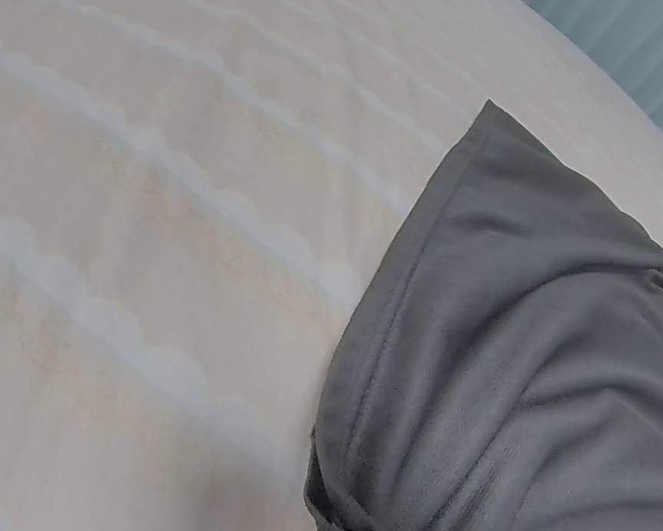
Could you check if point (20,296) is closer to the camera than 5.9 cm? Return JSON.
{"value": false}
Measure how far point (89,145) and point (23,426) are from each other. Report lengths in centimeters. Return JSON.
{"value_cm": 12.6}
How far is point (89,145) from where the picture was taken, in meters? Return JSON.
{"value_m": 0.168}
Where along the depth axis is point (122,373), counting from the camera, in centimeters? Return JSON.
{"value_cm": 11.8}
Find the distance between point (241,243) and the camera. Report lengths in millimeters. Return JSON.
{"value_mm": 166}
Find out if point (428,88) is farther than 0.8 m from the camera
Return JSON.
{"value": false}
